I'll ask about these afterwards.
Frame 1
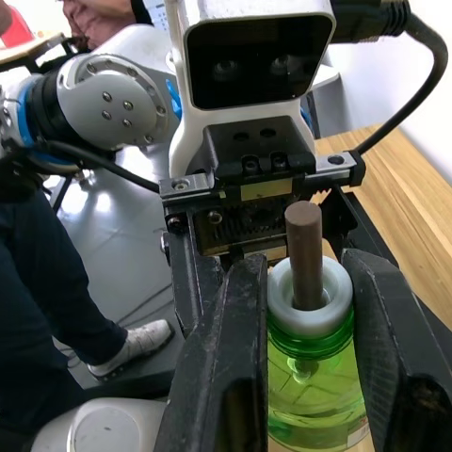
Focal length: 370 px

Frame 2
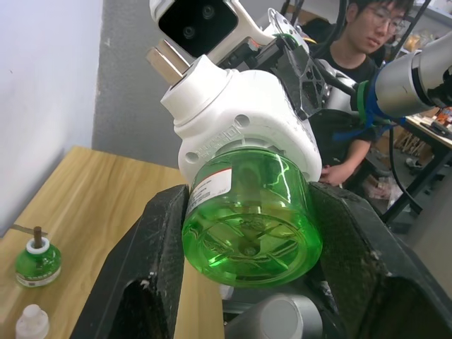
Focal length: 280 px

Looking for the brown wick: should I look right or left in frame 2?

left

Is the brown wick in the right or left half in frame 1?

right

